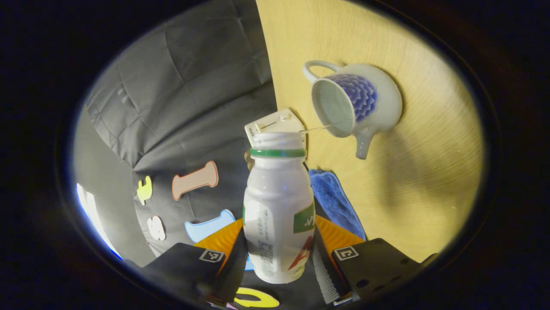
Q: does point (243, 95) sit further than 11 inches away from the lens
Reply YES or NO.
A: YES
Q: Please report the distance between the lens and the open white-and-blue teapot seen at (356, 103). Reply in plain English.
A: 3.4 inches from the camera.
Q: what's the real distance the open white-and-blue teapot seen at (356, 103) to point (243, 95)
Reply in plain English.
A: Just about 22.4 inches.
Q: So how far away from us is point (369, 191) in this picture? Reply in plain English.
A: I'd say 9.3 inches.
